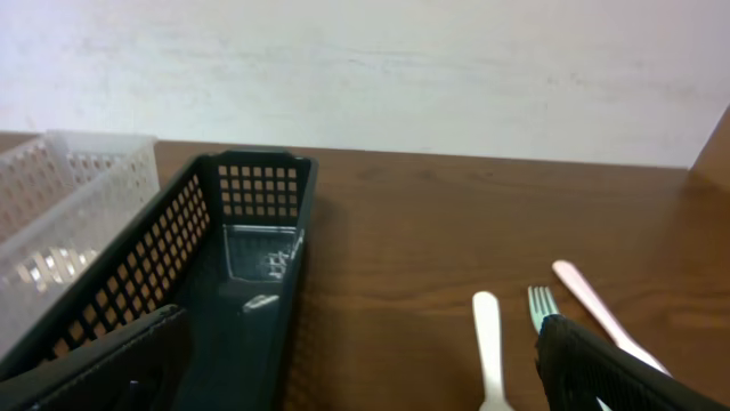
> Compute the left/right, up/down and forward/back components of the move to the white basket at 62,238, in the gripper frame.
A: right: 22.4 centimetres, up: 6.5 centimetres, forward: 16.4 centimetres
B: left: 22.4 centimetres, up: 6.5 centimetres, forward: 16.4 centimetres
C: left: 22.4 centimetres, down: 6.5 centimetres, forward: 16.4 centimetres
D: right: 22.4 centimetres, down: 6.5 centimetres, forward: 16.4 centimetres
C
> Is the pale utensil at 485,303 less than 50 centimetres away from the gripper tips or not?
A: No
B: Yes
B
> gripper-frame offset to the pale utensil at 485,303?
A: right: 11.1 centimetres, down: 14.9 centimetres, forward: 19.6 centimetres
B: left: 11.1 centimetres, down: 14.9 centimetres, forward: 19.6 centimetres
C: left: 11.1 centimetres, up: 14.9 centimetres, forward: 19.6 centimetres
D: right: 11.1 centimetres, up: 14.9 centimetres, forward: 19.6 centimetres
A
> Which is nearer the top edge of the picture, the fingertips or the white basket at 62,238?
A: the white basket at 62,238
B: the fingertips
A
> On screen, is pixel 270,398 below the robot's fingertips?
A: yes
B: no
A
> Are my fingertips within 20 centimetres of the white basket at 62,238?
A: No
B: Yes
A
